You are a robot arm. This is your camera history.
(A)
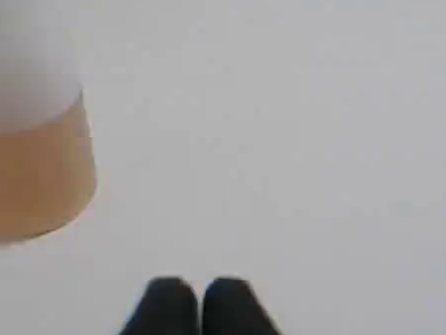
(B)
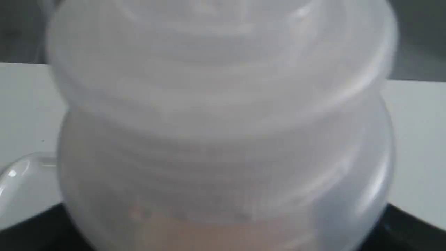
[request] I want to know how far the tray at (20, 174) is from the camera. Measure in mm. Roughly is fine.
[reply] 325 mm
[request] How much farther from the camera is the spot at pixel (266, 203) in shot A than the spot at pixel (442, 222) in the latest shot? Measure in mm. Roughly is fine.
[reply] 153 mm
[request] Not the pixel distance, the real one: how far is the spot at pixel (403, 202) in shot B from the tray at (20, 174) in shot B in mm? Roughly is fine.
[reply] 382 mm
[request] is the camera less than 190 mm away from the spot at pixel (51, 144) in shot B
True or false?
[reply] false
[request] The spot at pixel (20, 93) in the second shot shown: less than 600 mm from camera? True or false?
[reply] true
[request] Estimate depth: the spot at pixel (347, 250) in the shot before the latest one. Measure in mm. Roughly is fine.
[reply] 403 mm
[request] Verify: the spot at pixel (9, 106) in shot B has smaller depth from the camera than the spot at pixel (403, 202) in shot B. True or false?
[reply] false
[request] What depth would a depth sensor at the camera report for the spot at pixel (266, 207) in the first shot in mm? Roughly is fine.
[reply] 433 mm
